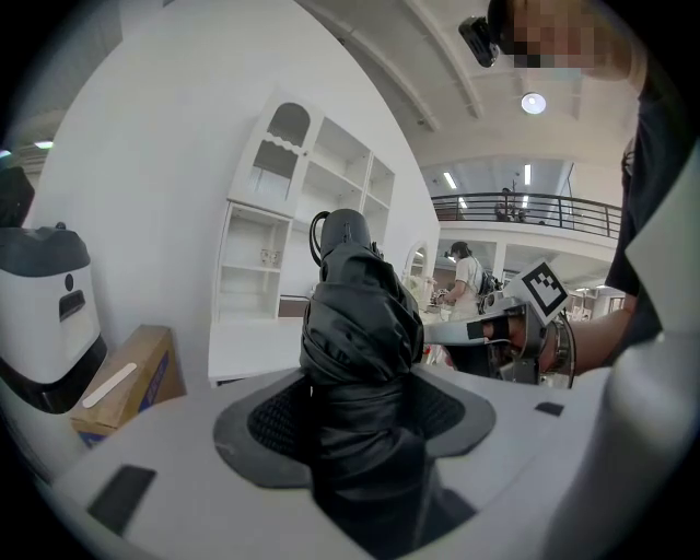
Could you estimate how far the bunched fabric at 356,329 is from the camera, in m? 0.082 m
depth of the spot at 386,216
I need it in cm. 118.4 cm
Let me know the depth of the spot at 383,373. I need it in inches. 3.1 in
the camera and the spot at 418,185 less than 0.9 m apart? no
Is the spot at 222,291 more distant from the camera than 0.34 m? yes
